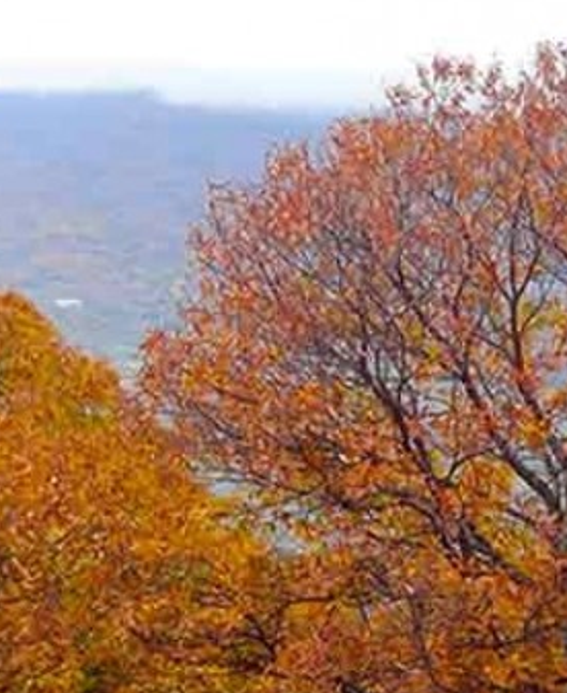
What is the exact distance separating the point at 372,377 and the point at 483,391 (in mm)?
1215

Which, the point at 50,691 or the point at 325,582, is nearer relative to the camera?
the point at 325,582

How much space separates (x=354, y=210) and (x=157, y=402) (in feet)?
9.97

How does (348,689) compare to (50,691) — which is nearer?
(348,689)

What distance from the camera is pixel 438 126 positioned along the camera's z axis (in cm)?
1552

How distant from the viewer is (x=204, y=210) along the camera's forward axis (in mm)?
16188

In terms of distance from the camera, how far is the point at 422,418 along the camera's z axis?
1431cm

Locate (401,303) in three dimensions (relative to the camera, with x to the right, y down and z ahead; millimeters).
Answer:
(1260, -459, 14950)

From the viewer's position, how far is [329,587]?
541 inches

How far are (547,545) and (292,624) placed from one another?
9.72 ft

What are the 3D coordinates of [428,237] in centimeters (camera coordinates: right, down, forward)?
(152, -114, 1478)

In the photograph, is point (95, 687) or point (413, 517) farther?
point (95, 687)

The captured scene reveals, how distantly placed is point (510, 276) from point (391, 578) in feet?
12.5

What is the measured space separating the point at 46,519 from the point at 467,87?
6603 mm

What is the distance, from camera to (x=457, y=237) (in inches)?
580

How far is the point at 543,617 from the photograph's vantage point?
12449 mm

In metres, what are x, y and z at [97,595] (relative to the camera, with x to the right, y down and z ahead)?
(-2.00, 2.68, 15.05)

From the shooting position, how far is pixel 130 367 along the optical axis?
687 inches

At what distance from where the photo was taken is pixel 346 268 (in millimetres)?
14991

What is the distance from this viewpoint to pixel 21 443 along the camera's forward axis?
16919 millimetres

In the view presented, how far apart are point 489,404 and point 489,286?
4.13 feet
